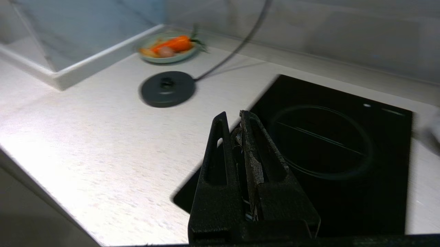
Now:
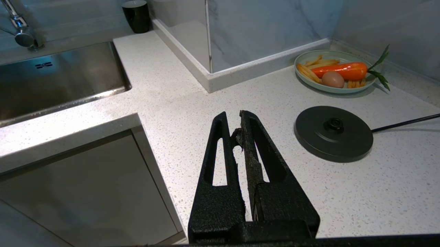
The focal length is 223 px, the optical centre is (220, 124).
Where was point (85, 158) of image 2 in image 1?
hidden
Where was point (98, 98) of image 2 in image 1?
hidden
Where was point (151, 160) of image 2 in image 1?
hidden
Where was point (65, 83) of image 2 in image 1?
hidden
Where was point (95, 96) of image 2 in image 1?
hidden
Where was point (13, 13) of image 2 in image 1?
out of view
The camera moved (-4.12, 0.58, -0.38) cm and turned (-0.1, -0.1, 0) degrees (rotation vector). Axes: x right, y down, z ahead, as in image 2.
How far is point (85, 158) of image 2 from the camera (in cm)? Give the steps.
Same point in image 1: hidden, so can't triangulate
Depth by eye: about 53.9 cm
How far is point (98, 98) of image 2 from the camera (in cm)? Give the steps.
Same point in image 1: hidden, so can't triangulate
Depth by eye: about 91.3 cm
